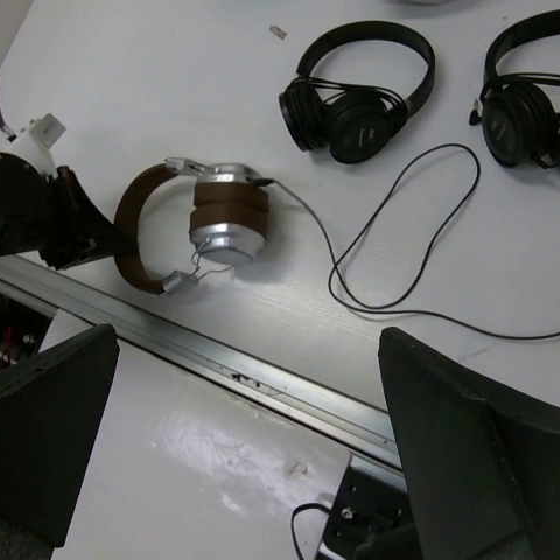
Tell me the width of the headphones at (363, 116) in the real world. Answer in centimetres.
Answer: The headphones at (363, 116): about 17.5 cm.
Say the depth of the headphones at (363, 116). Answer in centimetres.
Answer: 42.6 cm from the camera.
